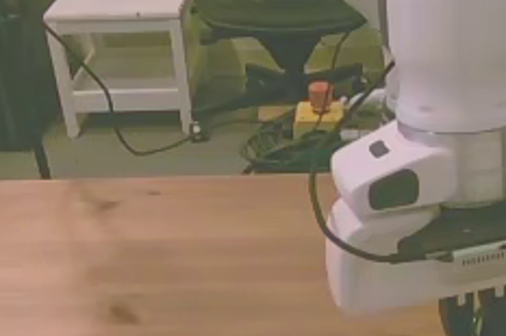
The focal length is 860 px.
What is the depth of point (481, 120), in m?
0.50
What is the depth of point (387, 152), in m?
0.54
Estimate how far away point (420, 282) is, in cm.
56.8
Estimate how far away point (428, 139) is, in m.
0.51
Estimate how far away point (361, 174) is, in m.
0.53
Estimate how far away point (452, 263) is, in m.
0.57
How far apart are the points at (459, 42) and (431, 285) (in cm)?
16.8
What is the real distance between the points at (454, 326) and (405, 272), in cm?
6.5
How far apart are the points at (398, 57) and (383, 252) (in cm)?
12.6
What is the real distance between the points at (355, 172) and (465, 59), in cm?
9.9
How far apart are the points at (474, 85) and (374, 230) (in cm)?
11.1
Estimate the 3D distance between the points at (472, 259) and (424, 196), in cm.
7.1
